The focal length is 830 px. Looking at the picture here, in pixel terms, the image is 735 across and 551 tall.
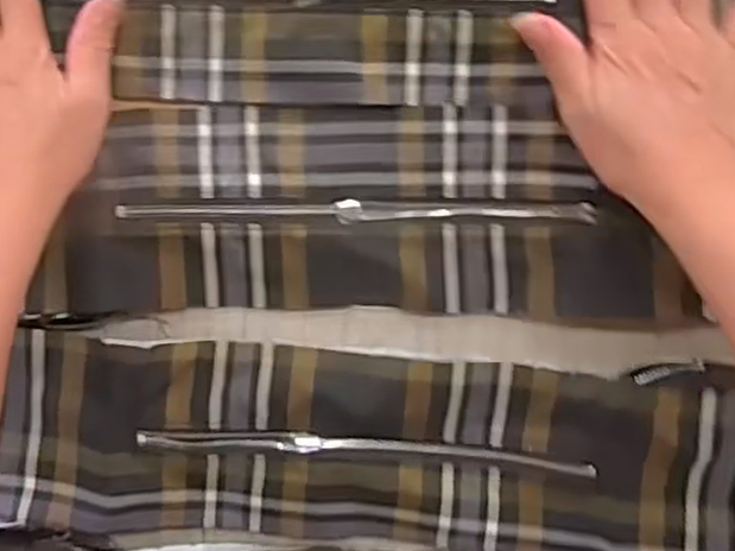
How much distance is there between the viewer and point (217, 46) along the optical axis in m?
0.451

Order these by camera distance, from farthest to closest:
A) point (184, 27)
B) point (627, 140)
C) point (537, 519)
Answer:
1. point (537, 519)
2. point (184, 27)
3. point (627, 140)

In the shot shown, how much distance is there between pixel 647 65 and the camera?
0.402 meters

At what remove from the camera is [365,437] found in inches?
19.52

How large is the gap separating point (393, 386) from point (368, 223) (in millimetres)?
96

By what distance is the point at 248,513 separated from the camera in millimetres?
504

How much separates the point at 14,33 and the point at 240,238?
0.539 ft

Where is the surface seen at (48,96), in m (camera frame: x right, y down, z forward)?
(-0.165, -0.092, 0.415)

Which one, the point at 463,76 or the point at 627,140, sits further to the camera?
the point at 463,76

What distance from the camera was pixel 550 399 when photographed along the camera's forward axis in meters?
0.486

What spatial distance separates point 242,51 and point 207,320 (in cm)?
15.7

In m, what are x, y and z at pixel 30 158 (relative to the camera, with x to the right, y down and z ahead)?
(-0.167, -0.058, 0.400)

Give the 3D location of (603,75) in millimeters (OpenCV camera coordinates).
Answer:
(117, -100, 409)

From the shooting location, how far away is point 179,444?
19.32 inches

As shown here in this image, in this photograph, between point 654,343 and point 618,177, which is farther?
point 654,343

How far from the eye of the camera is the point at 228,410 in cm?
49.0

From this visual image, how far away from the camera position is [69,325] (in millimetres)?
481

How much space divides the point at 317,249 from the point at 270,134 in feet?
0.232

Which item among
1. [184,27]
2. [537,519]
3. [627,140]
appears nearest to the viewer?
[627,140]

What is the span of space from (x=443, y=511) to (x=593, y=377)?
0.117 m

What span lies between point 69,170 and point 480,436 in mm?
274

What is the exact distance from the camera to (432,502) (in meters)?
0.503

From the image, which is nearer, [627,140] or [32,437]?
[627,140]
